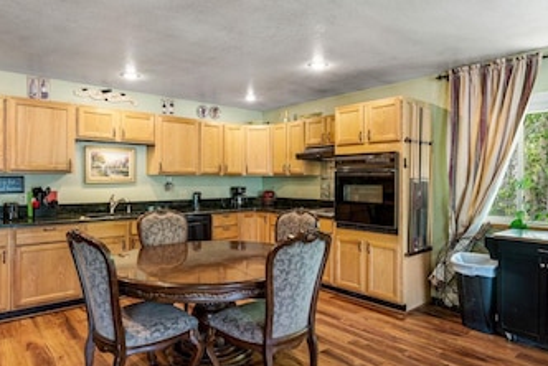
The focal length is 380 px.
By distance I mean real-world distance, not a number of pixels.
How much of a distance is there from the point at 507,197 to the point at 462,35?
5.73 ft

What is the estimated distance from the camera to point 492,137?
3.62 m

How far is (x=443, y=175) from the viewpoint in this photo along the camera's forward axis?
13.9 feet

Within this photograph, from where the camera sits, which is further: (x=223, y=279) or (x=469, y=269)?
(x=469, y=269)

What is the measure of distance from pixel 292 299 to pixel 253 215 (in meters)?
3.25

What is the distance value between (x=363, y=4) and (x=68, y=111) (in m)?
3.38

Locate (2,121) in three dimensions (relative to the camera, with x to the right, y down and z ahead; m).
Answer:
(-2.72, -0.62, 3.83)

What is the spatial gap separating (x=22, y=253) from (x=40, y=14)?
90.2 inches

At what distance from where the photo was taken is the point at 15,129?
3.90m

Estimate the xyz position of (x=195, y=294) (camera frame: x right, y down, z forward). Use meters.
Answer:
(-0.43, 0.62, 2.11)

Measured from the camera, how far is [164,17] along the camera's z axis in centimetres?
273

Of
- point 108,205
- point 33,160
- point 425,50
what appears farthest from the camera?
point 108,205

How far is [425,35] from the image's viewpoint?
305cm

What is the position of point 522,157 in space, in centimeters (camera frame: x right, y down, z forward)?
(243, -25, 369)

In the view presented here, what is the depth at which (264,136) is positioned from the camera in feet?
18.8

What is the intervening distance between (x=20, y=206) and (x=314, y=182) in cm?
370

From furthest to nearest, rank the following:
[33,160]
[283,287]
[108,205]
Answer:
[108,205]
[33,160]
[283,287]

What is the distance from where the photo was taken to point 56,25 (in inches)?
113

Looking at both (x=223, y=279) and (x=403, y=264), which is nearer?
(x=223, y=279)

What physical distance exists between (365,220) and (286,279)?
7.19 feet

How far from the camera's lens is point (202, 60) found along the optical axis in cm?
371

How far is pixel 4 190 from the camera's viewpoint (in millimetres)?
4102

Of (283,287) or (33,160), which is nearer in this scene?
(283,287)
